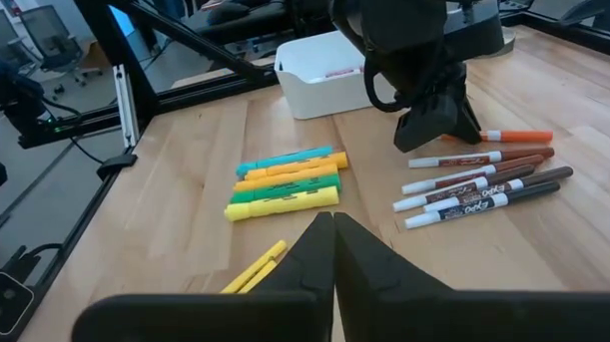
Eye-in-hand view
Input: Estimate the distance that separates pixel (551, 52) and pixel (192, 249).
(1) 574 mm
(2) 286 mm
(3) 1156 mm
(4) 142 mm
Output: 1
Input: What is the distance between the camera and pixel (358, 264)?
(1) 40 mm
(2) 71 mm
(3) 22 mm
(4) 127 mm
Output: 2
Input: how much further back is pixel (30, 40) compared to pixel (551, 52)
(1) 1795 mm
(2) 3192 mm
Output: 2
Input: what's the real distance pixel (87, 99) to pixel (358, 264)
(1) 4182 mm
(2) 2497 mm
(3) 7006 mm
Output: 1
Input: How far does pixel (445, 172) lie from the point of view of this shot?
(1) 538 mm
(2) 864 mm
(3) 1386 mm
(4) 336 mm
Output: 4
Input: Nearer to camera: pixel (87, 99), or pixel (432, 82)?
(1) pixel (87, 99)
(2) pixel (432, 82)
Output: 2
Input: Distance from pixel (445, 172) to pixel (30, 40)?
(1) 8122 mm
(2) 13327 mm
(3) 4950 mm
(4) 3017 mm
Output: 3
